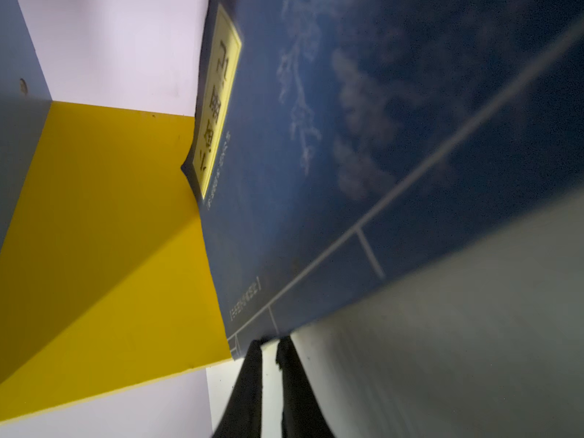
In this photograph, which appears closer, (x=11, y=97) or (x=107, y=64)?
(x=11, y=97)

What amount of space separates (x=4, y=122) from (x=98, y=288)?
10.1cm

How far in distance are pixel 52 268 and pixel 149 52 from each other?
11.58 inches

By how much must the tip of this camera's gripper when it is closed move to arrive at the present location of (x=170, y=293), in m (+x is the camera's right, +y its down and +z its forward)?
(-0.064, -0.007, 0.045)

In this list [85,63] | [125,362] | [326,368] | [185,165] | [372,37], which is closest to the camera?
[372,37]

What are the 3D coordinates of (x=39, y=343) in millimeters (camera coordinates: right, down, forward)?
(-120, 55, 106)

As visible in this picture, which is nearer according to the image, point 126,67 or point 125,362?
point 125,362

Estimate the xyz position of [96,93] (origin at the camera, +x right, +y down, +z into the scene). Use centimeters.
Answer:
(-27.1, -16.2, 31.2)

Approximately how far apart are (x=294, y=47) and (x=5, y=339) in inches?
6.57

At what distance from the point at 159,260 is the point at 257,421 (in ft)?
0.37

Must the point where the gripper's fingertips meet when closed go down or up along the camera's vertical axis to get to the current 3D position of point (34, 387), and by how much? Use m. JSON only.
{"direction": "down", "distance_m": 0.021}

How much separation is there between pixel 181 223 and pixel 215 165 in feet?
0.20

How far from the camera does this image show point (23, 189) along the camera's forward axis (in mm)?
136

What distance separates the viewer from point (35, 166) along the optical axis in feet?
0.48

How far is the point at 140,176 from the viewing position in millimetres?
173

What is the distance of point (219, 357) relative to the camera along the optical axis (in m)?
0.14

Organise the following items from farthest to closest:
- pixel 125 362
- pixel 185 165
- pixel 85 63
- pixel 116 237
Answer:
1. pixel 85 63
2. pixel 185 165
3. pixel 116 237
4. pixel 125 362

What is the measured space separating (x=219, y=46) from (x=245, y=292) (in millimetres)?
103

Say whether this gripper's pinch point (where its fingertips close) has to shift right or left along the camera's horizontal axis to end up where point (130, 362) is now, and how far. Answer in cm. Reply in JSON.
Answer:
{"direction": "left", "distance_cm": 7.3}

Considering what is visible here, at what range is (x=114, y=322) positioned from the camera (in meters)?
0.12

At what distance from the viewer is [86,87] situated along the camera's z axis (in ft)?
0.99

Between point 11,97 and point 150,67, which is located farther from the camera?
point 150,67

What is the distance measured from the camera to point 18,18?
13.5 cm

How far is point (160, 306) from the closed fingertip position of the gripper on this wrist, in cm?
7.8

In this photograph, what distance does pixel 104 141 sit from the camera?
177 mm

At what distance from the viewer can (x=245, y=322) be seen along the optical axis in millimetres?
122

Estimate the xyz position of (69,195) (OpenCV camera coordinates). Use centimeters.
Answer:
(-14.5, -1.4, 14.6)
